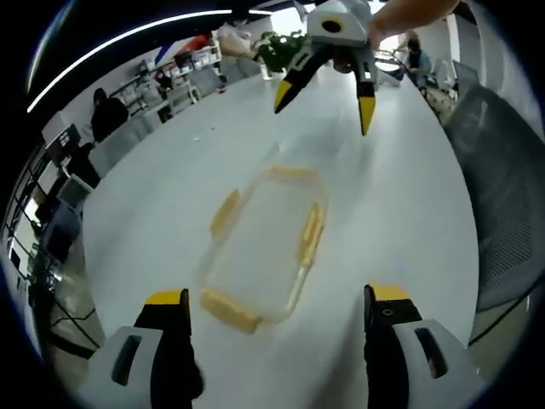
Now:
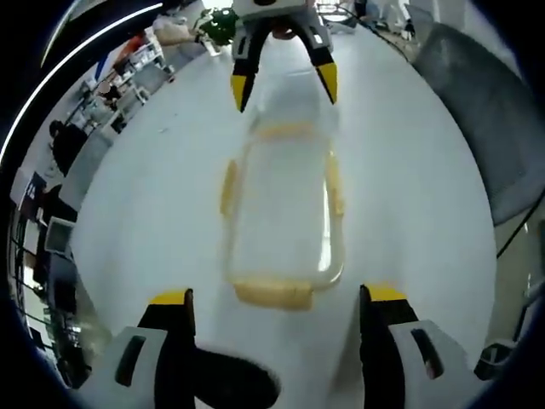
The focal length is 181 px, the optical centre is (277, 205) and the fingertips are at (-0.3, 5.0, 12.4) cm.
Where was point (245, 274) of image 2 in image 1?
[215, 290]
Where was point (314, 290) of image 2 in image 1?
[262, 321]
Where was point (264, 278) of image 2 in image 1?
[228, 298]
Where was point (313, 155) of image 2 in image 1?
[306, 205]
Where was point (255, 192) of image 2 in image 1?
[246, 223]
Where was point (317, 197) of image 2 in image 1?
[292, 244]
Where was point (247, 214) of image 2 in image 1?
[232, 242]
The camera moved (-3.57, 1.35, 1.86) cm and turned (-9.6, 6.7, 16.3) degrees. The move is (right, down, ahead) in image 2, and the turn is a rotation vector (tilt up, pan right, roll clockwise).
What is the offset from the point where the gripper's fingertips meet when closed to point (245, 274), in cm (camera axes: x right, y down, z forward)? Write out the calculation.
In image 1: (215, 290)
Lens distortion: too large to triangulate
Estimated depth ≈ 15.5 cm
Right of the camera ≈ -2.9 cm
Down from the camera ≈ 6.3 cm
From the fingertips = (right, down, depth) - fingertips = (-2.9, 6.3, 15.5) - (-0.3, 5.0, 12.4) = (-2.6, 1.3, 3.1) cm
Between the fingers? no
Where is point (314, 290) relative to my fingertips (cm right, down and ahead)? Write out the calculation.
In image 1: (262, 321)
Lens distortion: significant, but it mostly cancels in the depth
With the camera's turn undone = (262, 321) rotated by (9.6, -6.7, -16.3) degrees = (270, 285)
Shift in x = 270 - 314 = -44 px
Pixels from centre = 270 - 277 = -7 px
Depth = (focal length · move right - pixels from centre · move ahead) / shift = (181 · (-3.57) - (-7) · 1.86) / (-44) = (-646.17 - (-13.02)) / (-44) = -633.15 / (-44) = 14.4 cm
Right of the camera ≈ 3.3 cm
Down from the camera ≈ 7.5 cm
From the fingertips = (right, down, depth) - fingertips = (3.3, 7.5, 14.4) - (-0.3, 5.0, 12.4) = (3.6, 2.5, 2.0) cm
Between the fingers? no
